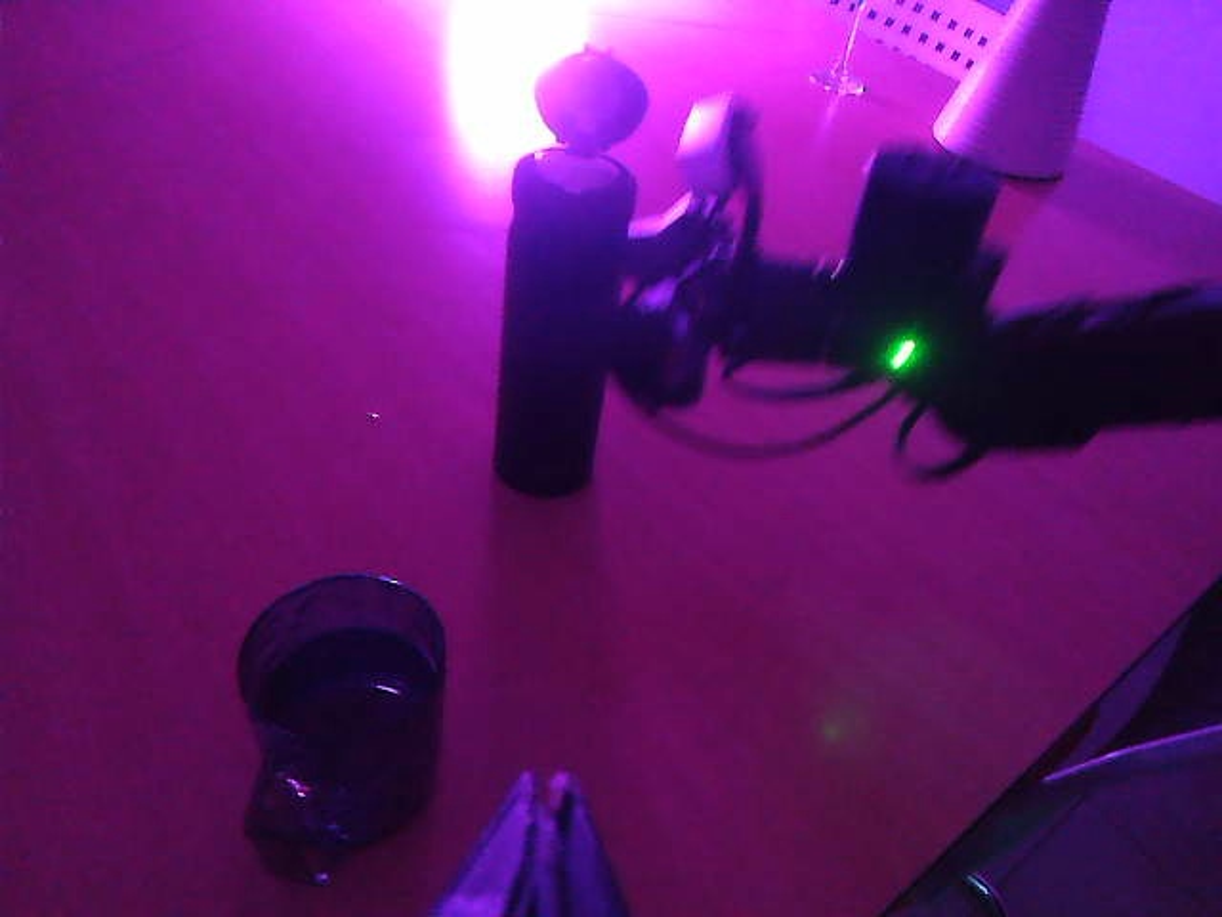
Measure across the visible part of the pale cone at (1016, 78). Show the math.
True size ≈ 13.0 cm
Edges: (972, 67), (1085, 96)
Apparent size = √((1085 − 972)² + (96 − 67)²) = 117 px
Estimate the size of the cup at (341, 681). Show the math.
True size ≈ 11.8 cm
Edges: (334, 576), (354, 850)
Apparent size = √((354 − 334)² + (850 − 576)²) = 275 px
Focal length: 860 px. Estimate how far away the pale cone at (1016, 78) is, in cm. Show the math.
Distance = focal length × true size ÷ apparent size = 860 × 13.0 ÷ 117 = 95.6 cm
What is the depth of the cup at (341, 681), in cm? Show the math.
Distance = focal length × true size ÷ apparent size = 860 × 11.8 ÷ 275 = 36.9 cm
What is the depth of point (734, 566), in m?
0.534
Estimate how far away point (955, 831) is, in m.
0.428
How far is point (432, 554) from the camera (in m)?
0.507
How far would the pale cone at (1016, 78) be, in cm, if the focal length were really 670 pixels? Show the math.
Distance = focal length × true size ÷ apparent size = 670 × 13.0 ÷ 117 = 74.4 cm
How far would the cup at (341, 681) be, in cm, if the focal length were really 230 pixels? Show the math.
Distance = focal length × true size ÷ apparent size = 230 × 11.8 ÷ 275 = 9.9 cm
